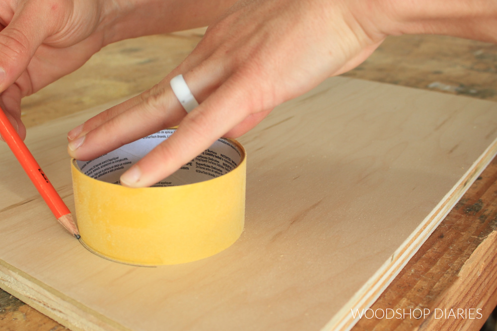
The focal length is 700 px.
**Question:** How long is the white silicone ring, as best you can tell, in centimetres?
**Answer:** 1.9

